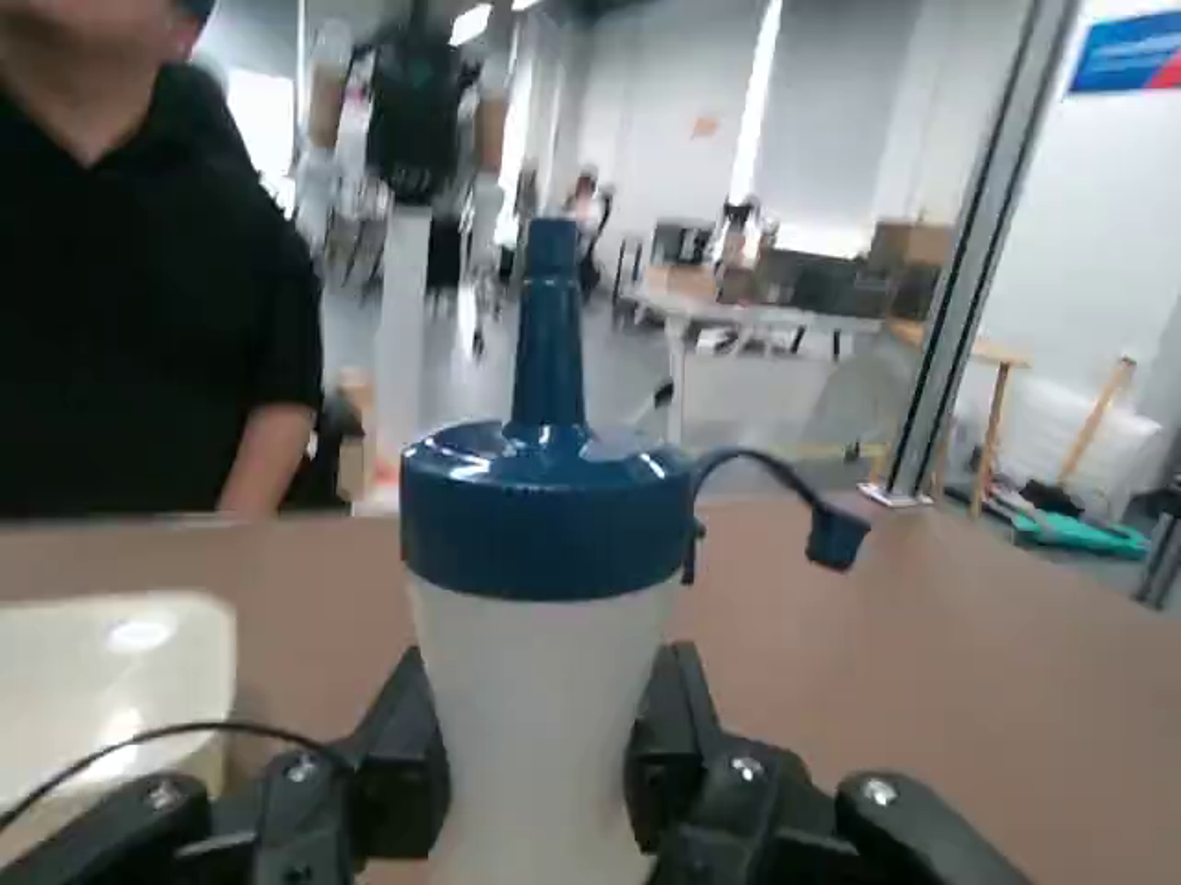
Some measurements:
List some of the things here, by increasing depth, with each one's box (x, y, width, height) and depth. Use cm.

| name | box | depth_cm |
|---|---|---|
| white plastic tray | [0, 592, 236, 273] | 28.5 |
| white table | [629, 284, 255, 160] | 236.0 |
| wooden stool | [873, 321, 157, 197] | 259.7 |
| cardboard box | [867, 219, 87, 54] | 277.8 |
| blue sign | [1070, 11, 111, 81] | 287.2 |

